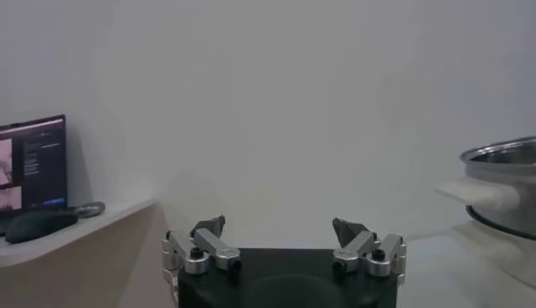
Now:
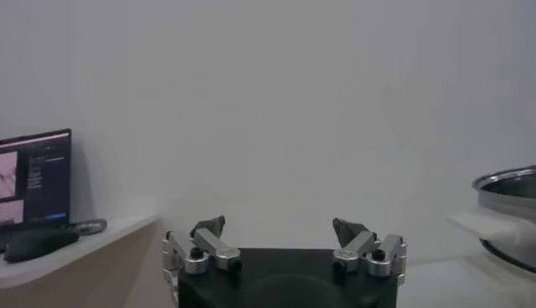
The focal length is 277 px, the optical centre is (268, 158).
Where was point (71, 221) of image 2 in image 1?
[69, 205]
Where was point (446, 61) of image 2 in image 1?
[439, 38]
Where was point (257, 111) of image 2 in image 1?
[251, 93]
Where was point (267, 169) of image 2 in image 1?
[262, 150]
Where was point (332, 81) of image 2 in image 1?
[325, 61]
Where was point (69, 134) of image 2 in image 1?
[63, 120]
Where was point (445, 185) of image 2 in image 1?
[437, 162]
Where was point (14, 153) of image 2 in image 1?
[8, 140]
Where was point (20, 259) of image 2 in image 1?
[21, 240]
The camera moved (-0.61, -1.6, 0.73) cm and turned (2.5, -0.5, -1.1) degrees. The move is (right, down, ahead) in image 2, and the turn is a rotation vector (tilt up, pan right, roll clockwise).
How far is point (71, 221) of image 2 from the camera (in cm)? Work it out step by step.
Match in image 1: (69, 205)
Lens distortion: small
With the camera's turn undone = (69, 205) rotated by (-2.5, 0.5, 1.1) degrees = (70, 213)
Disparity in y = 213 − 221 = -8 px, too small to triangulate
Estimated depth ≈ 75.1 cm
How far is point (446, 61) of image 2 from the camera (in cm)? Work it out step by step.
Match in image 1: (439, 38)
Lens distortion: small
With the camera's turn undone = (439, 38) rotated by (-2.5, 0.5, 1.1) degrees = (441, 55)
Disparity in y = 55 − 61 = -6 px, too small to triangulate
Estimated depth ≈ 61.3 cm
